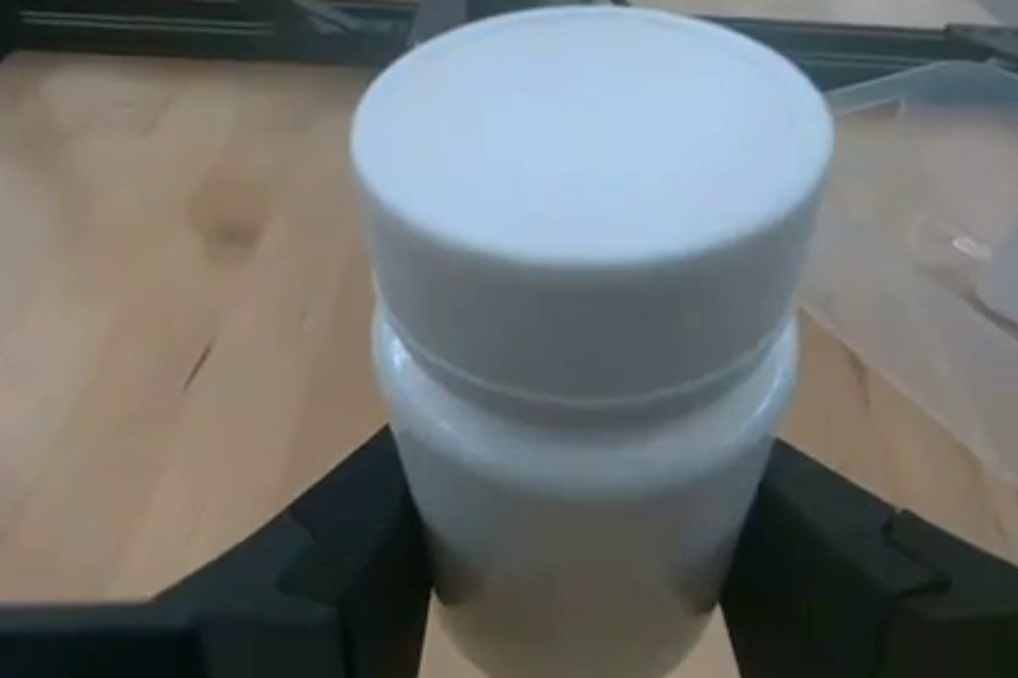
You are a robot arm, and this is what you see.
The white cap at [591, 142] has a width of 0.031 m.
